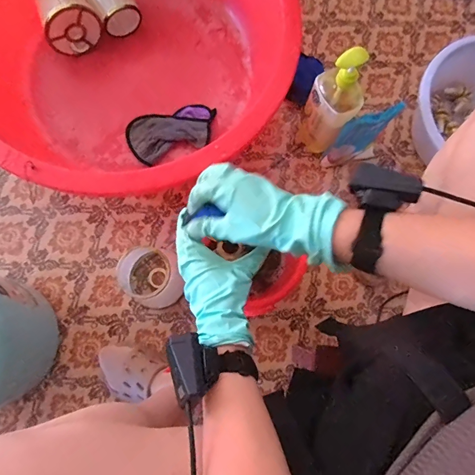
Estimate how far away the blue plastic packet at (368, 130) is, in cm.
75.9
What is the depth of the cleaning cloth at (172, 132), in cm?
80.4
